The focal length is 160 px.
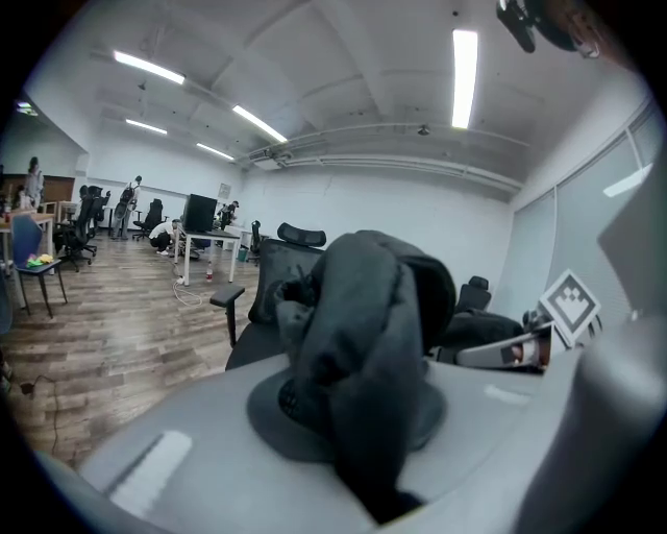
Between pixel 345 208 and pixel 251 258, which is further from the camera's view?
pixel 251 258

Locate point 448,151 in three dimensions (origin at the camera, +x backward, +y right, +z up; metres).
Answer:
(-2.162, 2.055, 2.109)

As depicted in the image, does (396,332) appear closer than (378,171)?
Yes

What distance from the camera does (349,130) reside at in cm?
279.8

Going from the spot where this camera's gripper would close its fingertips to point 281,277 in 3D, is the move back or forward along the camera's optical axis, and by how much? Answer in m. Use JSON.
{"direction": "forward", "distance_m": 0.910}

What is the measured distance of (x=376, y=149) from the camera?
286.6 cm

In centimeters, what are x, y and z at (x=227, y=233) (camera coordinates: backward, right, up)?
(-240.2, -192.5, 57.0)

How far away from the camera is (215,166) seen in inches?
163.69

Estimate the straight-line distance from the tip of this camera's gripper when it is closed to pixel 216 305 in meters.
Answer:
0.622

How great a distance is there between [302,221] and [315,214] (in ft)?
1.341

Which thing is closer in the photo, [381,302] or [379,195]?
[381,302]

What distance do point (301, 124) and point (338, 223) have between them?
8.626ft

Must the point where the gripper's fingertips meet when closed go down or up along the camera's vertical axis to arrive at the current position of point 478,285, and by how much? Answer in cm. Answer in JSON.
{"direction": "down", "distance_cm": 28.1}

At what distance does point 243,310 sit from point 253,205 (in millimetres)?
4596

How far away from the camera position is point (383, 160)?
2551 mm

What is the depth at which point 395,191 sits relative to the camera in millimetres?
2934

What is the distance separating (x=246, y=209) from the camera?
17.076ft

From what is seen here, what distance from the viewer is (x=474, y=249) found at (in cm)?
225.6

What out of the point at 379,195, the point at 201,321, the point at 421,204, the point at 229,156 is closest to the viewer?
the point at 201,321

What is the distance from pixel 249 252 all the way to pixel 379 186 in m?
3.854

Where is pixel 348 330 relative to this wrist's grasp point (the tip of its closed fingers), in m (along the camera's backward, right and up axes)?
(0.042, -0.003, 0.024)

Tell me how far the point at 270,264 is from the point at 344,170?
3.423 metres

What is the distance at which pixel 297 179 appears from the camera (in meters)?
4.130

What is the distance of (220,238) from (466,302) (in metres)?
3.969

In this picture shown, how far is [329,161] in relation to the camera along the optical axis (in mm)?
3113

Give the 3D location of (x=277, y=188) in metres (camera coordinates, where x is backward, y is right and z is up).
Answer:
(-4.474, -1.877, 2.433)

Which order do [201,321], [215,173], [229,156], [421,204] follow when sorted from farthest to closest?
[215,173]
[229,156]
[421,204]
[201,321]
